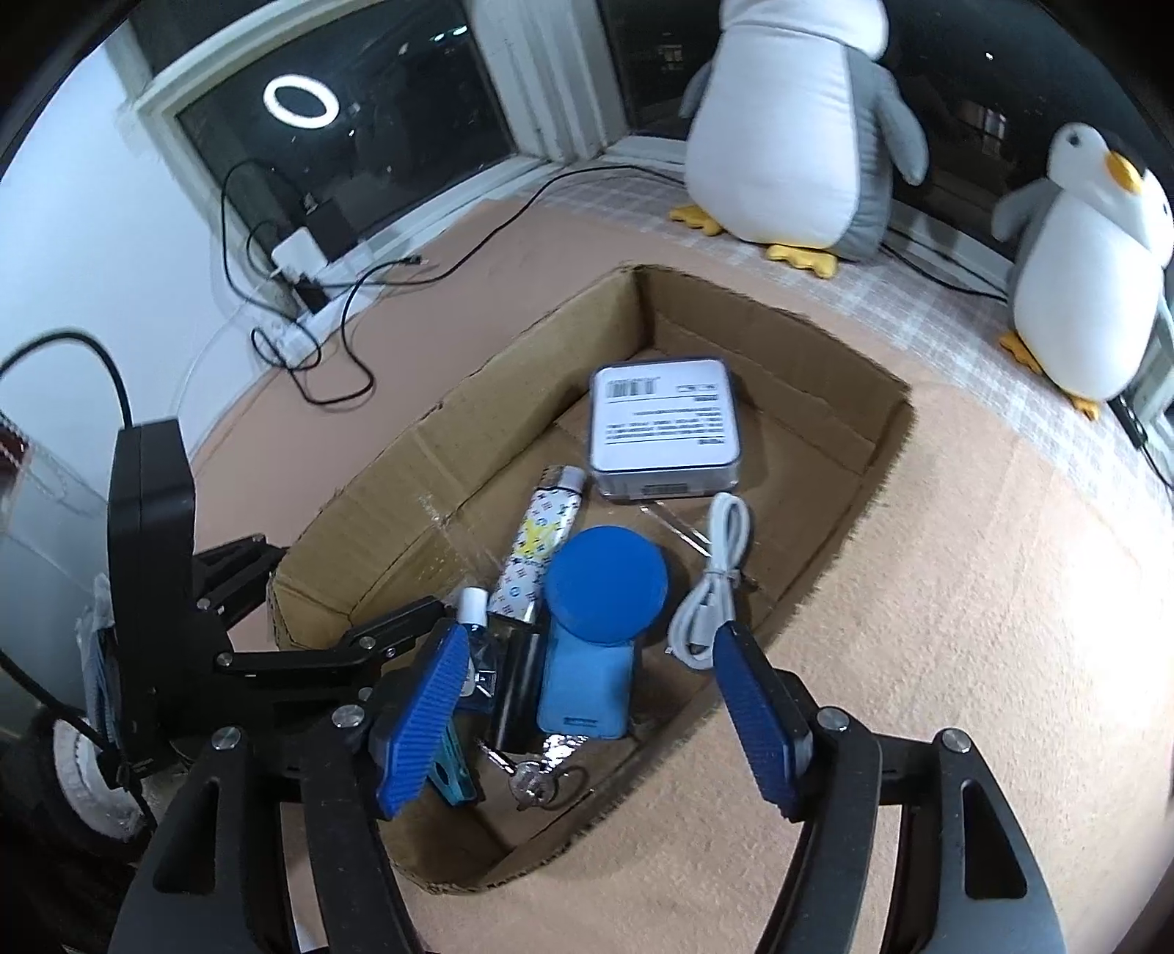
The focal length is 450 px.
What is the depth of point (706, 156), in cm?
27.4
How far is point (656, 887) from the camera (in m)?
0.138
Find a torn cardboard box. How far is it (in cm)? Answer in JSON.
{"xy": [830, 353], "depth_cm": 17.1}
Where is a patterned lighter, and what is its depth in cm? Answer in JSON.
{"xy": [540, 544], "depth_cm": 20.6}
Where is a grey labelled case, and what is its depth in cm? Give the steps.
Pixel: (665, 430)
Opposite edges: (589, 436), (738, 424)
Size in the image = sqrt((738 - 589)^2 + (436 - 424)^2) = 149 px
Physical size: about 6.9 cm
Distance from the camera = focal length * physical size / size in the image = 450 * 6.9 / 149 = 20.8 cm
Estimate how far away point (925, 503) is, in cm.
18.7
